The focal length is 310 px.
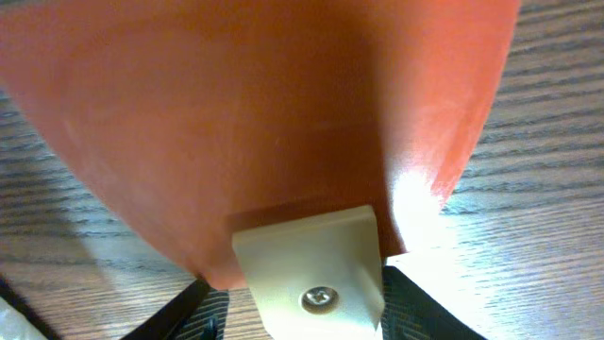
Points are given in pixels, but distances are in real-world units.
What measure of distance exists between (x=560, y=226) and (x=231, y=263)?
0.102 m

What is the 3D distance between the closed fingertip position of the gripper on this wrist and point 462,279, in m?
0.056

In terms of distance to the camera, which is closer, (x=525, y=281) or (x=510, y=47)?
(x=510, y=47)

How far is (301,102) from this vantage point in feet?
0.232

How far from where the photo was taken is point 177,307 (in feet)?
0.218

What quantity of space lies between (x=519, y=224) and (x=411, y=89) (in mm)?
60

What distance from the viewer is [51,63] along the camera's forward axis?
0.215 feet

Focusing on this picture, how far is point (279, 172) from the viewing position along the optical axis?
77 millimetres

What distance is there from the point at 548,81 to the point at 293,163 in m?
0.067

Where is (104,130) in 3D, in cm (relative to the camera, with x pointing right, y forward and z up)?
(-4.6, 7.2, 0.9)

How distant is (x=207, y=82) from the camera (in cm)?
6.7

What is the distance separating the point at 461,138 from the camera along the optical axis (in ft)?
0.257

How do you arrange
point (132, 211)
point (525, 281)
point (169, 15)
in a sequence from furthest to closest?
point (525, 281) > point (132, 211) > point (169, 15)

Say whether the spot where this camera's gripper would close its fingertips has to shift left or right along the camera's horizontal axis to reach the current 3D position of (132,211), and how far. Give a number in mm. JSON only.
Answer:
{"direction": "left", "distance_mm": 45}

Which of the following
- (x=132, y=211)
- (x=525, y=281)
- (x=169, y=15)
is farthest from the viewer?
(x=525, y=281)

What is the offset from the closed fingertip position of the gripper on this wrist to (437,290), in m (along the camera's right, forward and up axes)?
(0.047, 0.009, -0.007)

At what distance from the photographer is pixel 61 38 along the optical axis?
2.50 inches

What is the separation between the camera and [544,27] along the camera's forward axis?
0.232ft

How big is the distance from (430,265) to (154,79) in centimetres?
9.6

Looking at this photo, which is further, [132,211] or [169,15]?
[132,211]

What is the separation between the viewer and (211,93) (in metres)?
0.068

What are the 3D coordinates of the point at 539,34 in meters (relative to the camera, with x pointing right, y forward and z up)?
(0.056, 0.071, 0.032)

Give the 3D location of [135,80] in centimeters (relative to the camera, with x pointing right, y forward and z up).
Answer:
(-3.6, 6.7, 1.9)

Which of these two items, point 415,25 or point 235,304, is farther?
point 235,304

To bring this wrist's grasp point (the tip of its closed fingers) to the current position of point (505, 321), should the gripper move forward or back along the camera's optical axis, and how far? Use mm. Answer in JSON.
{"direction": "forward", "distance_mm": 18}

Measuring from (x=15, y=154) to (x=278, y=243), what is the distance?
0.228ft
